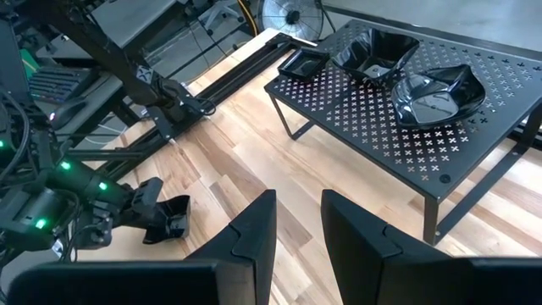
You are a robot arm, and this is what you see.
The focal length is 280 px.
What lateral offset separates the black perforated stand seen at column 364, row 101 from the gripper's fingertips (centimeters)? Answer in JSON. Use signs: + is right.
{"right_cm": 10.9}

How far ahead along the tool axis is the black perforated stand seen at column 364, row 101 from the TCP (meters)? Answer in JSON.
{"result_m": 0.279}

